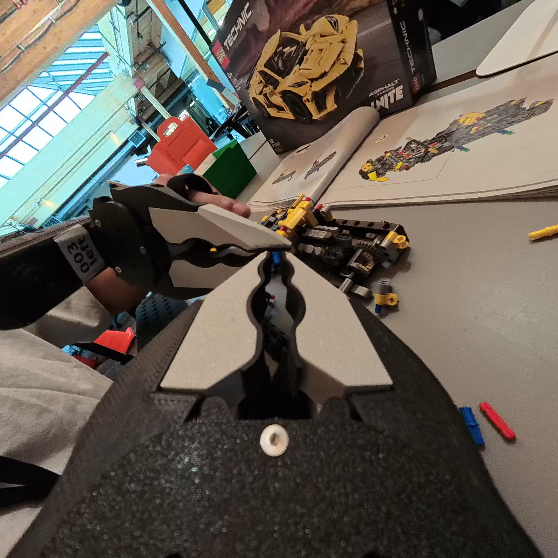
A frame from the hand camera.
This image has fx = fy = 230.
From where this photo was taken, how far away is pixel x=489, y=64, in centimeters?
28.3 centimeters
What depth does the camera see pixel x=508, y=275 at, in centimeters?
14.5 centimeters
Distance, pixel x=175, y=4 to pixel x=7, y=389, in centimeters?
662.9 centimeters
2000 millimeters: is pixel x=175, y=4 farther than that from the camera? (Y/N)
Y
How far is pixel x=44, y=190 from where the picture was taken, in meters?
4.941 meters
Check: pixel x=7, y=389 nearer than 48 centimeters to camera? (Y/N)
Y
